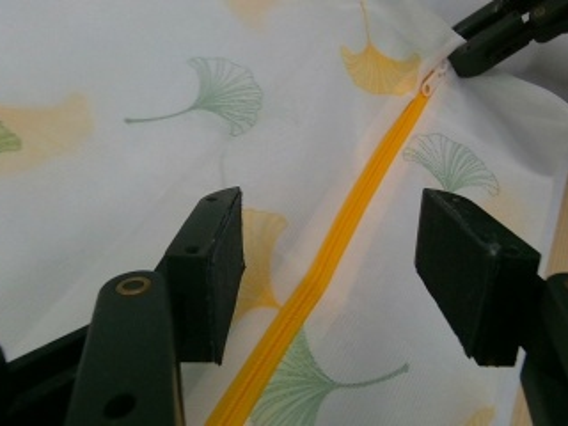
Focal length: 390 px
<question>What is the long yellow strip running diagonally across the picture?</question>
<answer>A zipper.</answer>
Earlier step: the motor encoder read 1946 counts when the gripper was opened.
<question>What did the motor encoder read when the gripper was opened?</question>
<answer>The motor encoder read 1946 counts.</answer>
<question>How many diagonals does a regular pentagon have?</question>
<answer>A regular pentagon has five diagonals.</answer>
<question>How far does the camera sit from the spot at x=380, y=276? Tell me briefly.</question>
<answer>The depth of the spot at x=380, y=276 is 0.168 m.</answer>
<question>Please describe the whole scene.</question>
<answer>A pale fabric item printed with green and yellow ginkgo leaves fills most of the view, with a yellow zipper running diagonally across it. Two black gripper fingers reach in from the left and right, and another black gripper-like part is at the zipper pull in the top right.</answer>
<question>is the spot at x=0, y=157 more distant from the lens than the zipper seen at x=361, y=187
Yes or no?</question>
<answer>No</answer>
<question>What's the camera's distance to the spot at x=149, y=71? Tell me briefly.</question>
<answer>The spot at x=149, y=71 sits 0.179 m from the camera.</answer>
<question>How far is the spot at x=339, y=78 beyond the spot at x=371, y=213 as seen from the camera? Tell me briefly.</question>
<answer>Depth-wise, the spot at x=339, y=78 exceeds the spot at x=371, y=213 by 0.027 m.</answer>
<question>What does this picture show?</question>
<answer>It shows a robot gripper's black fingers over a white leaf-patterned fabric with a yellow zipper.</answer>
